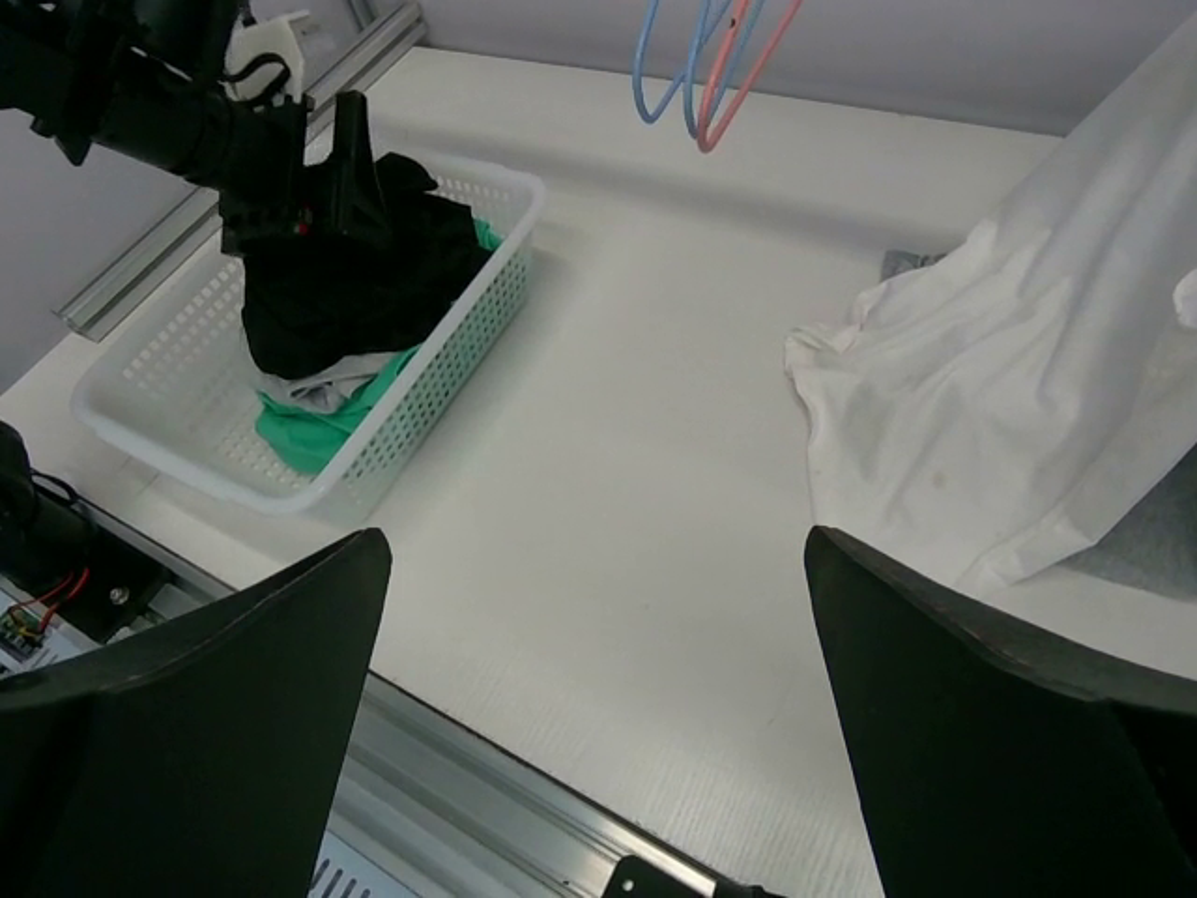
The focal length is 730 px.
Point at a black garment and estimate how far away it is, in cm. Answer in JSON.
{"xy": [326, 300], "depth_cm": 51.8}
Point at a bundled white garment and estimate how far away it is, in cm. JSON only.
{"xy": [1003, 397], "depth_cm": 47.9}
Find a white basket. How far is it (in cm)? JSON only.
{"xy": [169, 393], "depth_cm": 61.0}
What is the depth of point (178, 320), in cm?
60.2
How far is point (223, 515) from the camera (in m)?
0.60
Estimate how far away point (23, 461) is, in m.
0.52
